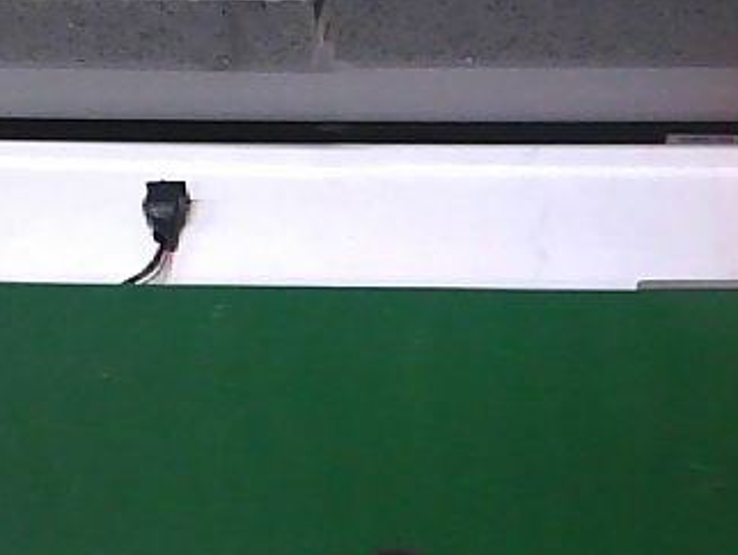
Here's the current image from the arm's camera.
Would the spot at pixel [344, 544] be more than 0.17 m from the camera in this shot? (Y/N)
Y.
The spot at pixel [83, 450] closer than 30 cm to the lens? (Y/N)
N.
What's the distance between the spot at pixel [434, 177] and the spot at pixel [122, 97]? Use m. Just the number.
0.178
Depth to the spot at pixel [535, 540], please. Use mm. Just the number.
357
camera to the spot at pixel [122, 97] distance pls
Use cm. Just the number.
62.3
